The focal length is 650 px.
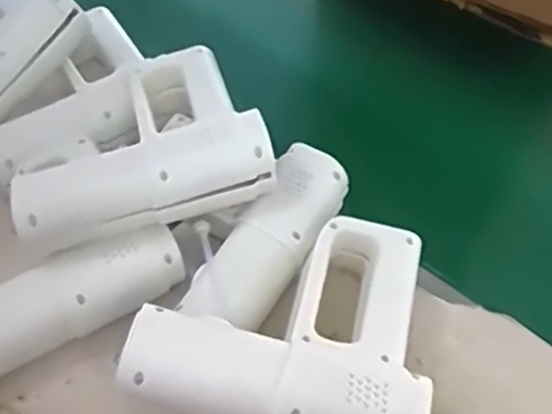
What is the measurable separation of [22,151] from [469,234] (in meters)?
0.716

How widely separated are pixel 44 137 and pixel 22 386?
0.780ft

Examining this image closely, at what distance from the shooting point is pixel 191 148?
1.699ft

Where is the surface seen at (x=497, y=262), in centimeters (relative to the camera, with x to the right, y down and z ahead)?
(35.1, 8.9, 104.6)

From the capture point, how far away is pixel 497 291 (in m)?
1.054

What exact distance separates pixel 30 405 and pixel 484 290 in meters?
0.770

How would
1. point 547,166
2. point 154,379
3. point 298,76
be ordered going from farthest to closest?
point 298,76 > point 547,166 > point 154,379

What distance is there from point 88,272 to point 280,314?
161mm

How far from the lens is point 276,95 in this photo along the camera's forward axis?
44.58 inches

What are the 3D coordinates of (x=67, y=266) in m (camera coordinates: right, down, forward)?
(-0.172, 0.049, 0.526)

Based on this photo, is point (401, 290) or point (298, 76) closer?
point (401, 290)

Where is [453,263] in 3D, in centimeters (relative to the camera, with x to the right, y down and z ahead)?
(28.9, 9.3, 107.5)

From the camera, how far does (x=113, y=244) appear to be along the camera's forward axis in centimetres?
52.9

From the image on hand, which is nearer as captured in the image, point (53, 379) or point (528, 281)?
point (53, 379)

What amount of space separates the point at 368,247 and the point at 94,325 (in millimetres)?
236

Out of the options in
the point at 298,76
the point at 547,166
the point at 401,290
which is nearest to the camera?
the point at 401,290

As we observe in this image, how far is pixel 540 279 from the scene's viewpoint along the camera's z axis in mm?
1021

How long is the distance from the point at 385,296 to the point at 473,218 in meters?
0.597

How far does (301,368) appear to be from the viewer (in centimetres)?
43.9

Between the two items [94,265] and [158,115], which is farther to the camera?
[158,115]

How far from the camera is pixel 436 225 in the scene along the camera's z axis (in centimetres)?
107.3

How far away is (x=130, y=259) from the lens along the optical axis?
1.728 feet

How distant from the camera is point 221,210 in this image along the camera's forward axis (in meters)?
0.565
